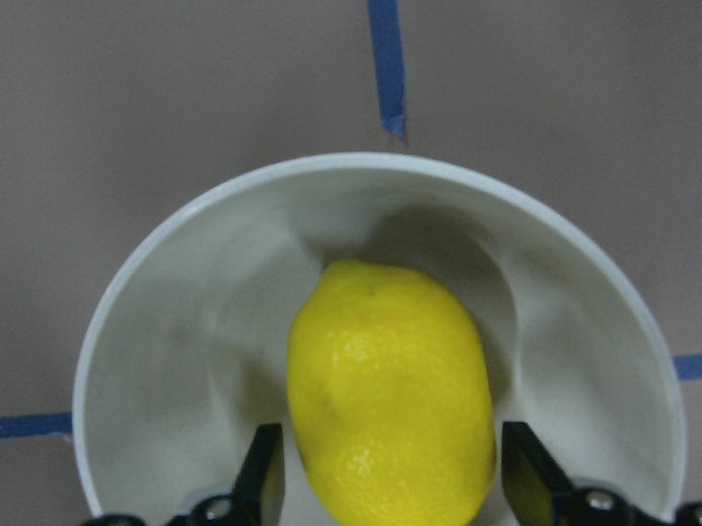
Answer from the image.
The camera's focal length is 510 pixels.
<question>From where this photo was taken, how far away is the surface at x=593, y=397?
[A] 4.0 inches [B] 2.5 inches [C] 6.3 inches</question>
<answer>C</answer>
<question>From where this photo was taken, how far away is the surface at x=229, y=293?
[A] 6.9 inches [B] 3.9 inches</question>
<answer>A</answer>
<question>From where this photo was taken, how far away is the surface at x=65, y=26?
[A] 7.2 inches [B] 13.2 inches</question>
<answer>A</answer>
